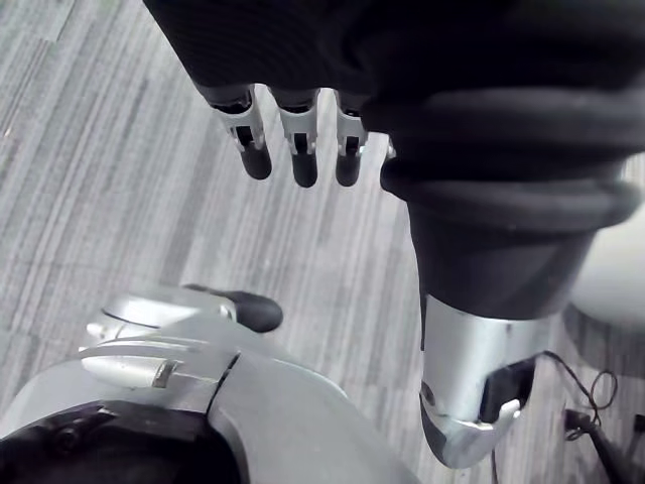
Which is at a greater distance from the camera, the point at (373,384) or the point at (361,132)? -> the point at (373,384)
How far is the point at (397,298) from me, looking through this camera? -> 67 cm
What's the range from the camera to the point at (422,198)? -> 7 cm
